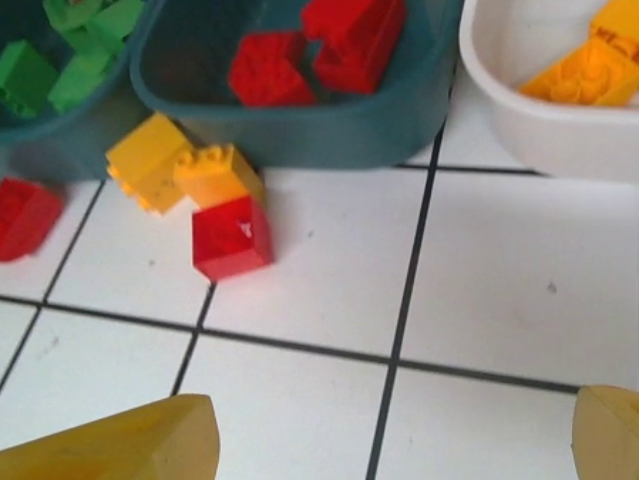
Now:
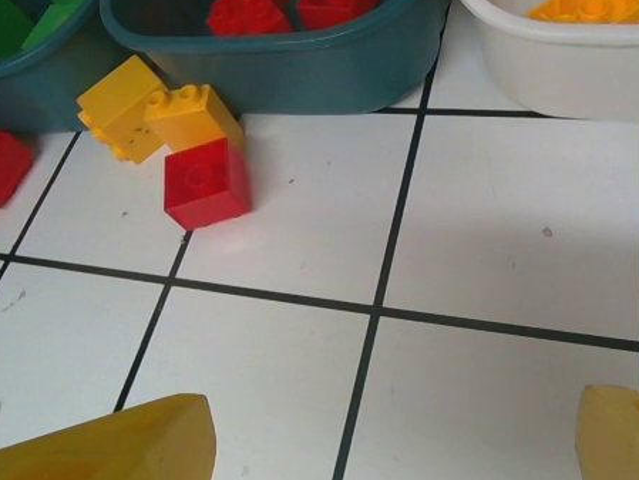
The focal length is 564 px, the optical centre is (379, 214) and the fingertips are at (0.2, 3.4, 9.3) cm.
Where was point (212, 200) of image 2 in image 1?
[237, 255]
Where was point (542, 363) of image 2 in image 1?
[550, 414]
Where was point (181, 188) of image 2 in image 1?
[208, 244]
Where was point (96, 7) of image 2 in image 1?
[125, 71]
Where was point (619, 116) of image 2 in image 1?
[617, 177]
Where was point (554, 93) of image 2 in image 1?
[556, 158]
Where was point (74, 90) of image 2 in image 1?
[103, 145]
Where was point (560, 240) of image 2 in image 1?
[564, 295]
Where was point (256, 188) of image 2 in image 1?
[277, 241]
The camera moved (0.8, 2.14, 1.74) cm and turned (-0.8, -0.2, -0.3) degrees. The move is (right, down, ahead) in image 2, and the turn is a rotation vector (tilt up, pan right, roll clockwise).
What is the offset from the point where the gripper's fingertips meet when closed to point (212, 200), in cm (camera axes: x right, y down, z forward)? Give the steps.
In image 1: (237, 255)
Lens distortion: small
With the camera's turn undone = (237, 255) rotated by (0.8, 0.2, 0.3) degrees = (239, 246)
Disparity in y = 246 − 200 = 46 px
Pixels from centre = 246 − 214 = 32 px
Depth = (focal length × move down − pixels from centre × move ahead) / disparity = (564 × 2.14 − 32 × 1.74) / 46 = (1206.96 − 55.68) / 46 = 1151.28 / 46 = 25.0 cm
Right of the camera = (x − centre x) × depth / focal length = (212 − 379) × 25.0 / 564 = -7.4 cm
Down from the camera = (y − centre y) × depth / focal length = (200 − 214) × 25.0 / 564 = -0.6 cm
From the fingertips = (right, down, depth) − fingertips = (-7.4, -0.6, 25.0) − (0.2, 3.4, 9.3) = (-7.6, -4.0, 15.7) cm
Between the fingers? no
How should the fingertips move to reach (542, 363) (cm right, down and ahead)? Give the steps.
In image 1: (550, 414)
Lens distortion: small
With the camera's turn undone = (550, 414) rotated by (0.8, 0.2, 0.3) degrees = (550, 406)
Disparity in y = 406 − 363 = 43 px
Pixels from centre = 406 − 214 = 192 px
Depth = (focal length × move down − pixels from centre × move ahead) / disparity = (564 × 2.14 − 192 × 1.74) / 43 = (1206.96 − 334.08) / 43 = 872.88 / 43 = 20.3 cm
Right of the camera = (x − centre x) × depth / focal length = (542 − 379) × 20.3 / 564 = 5.9 cm
Down from the camera = (y − centre y) × depth / focal length = (363 − 214) × 20.3 / 564 = 5.4 cm
From the fingertips = (right, down, depth) − fingertips = (5.9, 5.4, 20.3) − (0.2, 3.4, 9.3) = (5.7, 2.0, 11.0) cm
Between the fingers? no
